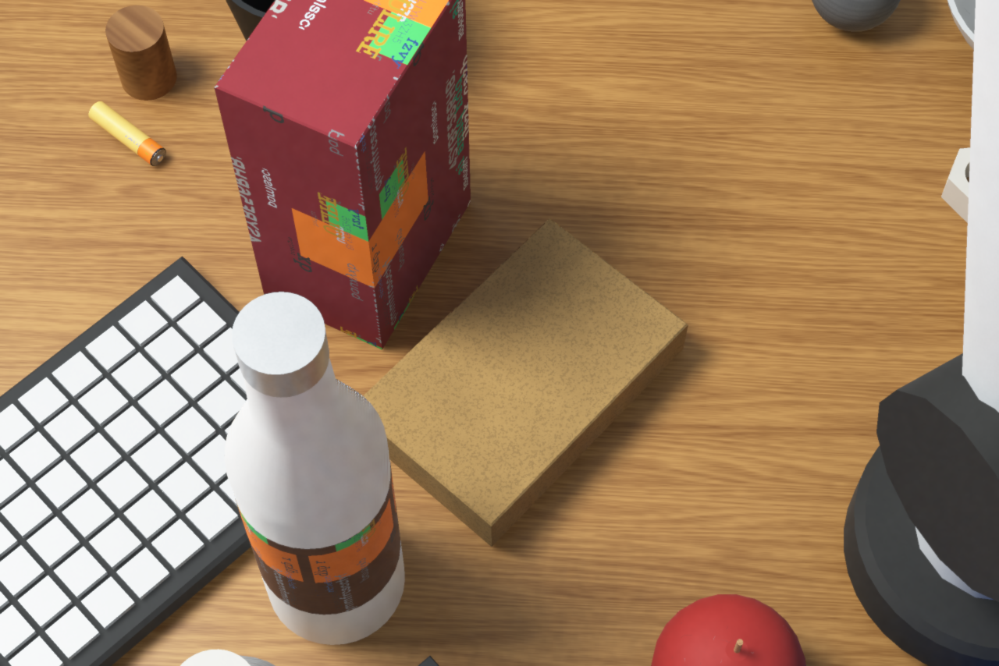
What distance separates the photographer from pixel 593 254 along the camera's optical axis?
82.8 centimetres

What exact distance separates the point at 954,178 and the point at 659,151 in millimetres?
142

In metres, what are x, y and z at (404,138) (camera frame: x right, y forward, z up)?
(-0.039, 0.734, 0.080)

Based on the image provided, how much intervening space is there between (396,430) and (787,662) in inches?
7.75

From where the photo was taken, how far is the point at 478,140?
0.888 metres

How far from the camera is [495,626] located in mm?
772

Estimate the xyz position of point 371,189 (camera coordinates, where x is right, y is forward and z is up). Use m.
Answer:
(-0.052, 0.721, 0.058)

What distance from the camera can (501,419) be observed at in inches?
31.06

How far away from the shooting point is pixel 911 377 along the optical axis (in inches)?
32.59

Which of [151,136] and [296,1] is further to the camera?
[151,136]

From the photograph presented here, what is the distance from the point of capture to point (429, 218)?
0.816 metres

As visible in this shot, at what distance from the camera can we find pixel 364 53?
703 millimetres

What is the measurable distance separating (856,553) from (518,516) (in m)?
0.147

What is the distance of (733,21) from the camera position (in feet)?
3.026

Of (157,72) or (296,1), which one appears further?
(157,72)

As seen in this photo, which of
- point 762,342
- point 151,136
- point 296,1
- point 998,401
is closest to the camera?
point 998,401

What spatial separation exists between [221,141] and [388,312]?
0.141 m
